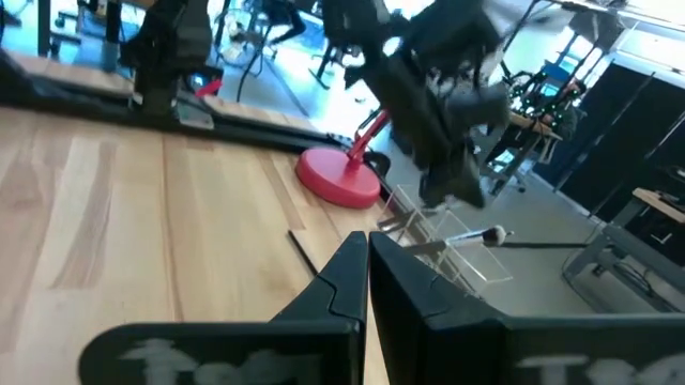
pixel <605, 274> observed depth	2.9 metres.
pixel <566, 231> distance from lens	3.5 metres.
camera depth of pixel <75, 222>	0.3 metres.
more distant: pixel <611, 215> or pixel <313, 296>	Pixel <611, 215>.
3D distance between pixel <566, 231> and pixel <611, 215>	1.0 metres.
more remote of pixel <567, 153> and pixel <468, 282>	Pixel <567, 153>.
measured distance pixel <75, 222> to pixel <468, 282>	0.4 metres.
